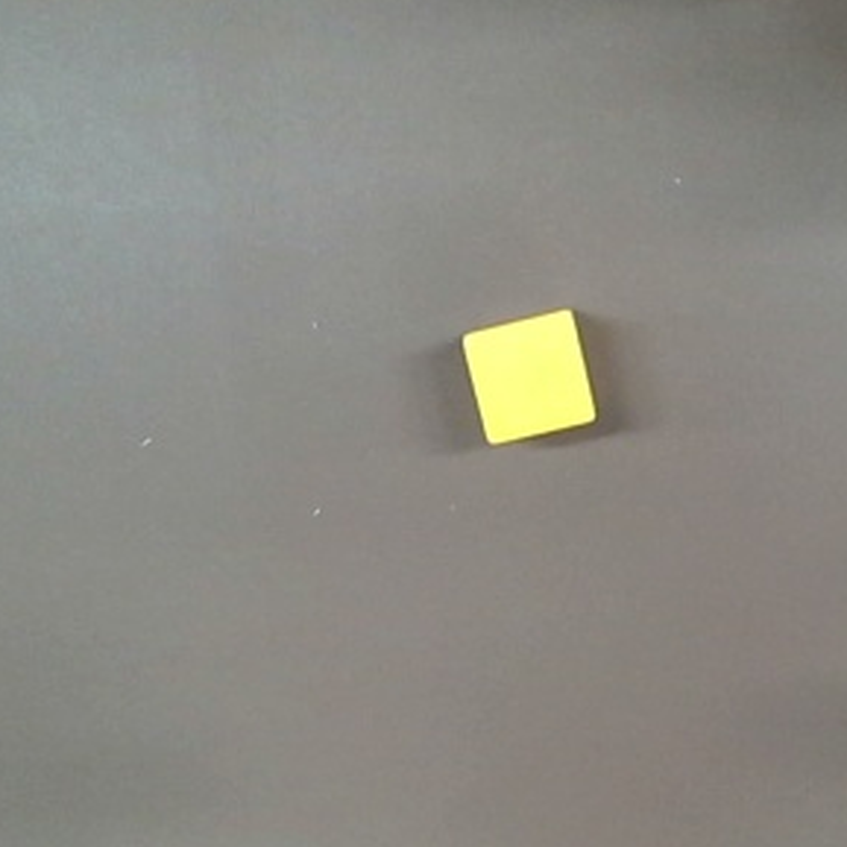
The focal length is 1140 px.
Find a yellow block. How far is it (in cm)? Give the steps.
Position in the image: (534, 373)
Edge pixels: (516, 320), (543, 434)
Size in the image = sqrt((543 - 516)^2 + (434 - 320)^2) = 117 px
Physical size: about 5.1 cm
Distance from the camera = focal length * physical size / size in the image = 1140 * 5.1 / 117 = 49.7 cm
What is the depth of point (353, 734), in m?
0.596
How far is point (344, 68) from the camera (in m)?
0.512
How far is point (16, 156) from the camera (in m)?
0.524
